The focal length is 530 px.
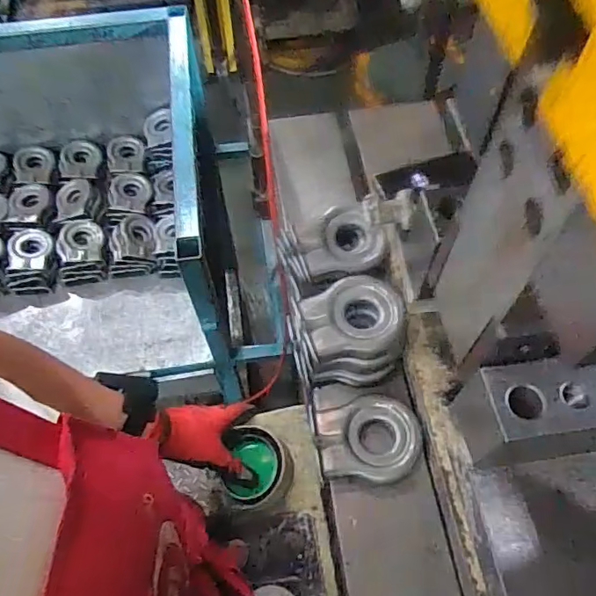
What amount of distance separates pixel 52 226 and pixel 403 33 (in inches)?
82.78

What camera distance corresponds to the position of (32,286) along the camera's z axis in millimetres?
1126

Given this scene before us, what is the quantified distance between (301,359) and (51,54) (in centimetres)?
85.7

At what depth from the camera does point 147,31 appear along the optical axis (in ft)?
3.475

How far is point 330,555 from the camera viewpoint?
567 millimetres

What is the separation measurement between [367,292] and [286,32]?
219.3 cm

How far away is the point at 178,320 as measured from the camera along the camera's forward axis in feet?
3.839

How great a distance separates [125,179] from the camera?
48.80 inches

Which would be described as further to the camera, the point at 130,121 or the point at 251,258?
the point at 251,258

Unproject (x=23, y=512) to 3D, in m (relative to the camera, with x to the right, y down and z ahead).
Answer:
(-0.123, 0.096, 0.236)

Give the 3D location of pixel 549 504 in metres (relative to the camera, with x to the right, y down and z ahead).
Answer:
(0.219, 0.179, 0.460)

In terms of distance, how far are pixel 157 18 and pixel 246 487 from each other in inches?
35.99

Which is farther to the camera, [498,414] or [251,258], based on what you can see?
[251,258]

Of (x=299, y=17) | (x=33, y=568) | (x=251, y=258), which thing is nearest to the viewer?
(x=33, y=568)

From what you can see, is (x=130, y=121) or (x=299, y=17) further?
(x=299, y=17)

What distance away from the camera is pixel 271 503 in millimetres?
604

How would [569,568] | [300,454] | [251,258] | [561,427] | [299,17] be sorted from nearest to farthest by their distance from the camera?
[561,427] < [569,568] < [300,454] < [251,258] < [299,17]

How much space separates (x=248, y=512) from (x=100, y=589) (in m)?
0.364

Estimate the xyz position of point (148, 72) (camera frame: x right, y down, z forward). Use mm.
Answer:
(-326, -491, 1152)

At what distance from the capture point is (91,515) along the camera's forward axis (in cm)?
26.3

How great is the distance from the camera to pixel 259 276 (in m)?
1.934

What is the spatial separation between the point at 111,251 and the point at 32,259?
15.9cm

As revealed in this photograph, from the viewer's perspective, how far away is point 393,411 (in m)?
0.605
